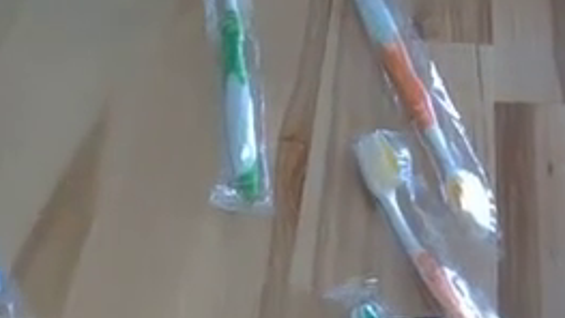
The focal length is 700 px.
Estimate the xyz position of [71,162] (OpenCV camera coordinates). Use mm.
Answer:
(-99, 2, 344)

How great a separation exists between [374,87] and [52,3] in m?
0.194

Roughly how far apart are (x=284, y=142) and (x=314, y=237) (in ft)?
0.181

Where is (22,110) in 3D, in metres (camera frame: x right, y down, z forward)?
(-0.130, -0.023, 0.368)

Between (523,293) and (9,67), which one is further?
(9,67)

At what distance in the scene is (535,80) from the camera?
0.345m

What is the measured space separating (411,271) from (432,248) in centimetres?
1.4

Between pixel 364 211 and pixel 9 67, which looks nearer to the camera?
pixel 364 211

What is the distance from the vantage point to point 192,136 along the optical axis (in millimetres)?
346

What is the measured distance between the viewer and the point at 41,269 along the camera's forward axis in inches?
12.18

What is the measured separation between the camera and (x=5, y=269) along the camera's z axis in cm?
31.1

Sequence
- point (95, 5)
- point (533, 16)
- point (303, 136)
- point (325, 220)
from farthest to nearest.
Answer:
point (95, 5) → point (533, 16) → point (303, 136) → point (325, 220)

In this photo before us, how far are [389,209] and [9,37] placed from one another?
0.776ft

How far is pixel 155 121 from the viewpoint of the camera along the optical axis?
35.4 cm

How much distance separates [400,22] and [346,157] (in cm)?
9.4

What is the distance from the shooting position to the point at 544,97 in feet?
1.108

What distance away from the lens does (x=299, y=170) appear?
32.6 cm

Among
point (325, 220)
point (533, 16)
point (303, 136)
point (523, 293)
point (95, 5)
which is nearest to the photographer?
point (523, 293)

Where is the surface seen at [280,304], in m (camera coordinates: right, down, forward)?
(0.000, 0.060, 0.286)

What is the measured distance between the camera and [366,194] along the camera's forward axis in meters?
0.314

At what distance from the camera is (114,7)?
40.9 centimetres

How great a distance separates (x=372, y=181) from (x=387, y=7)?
11.9 cm

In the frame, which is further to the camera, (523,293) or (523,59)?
(523,59)
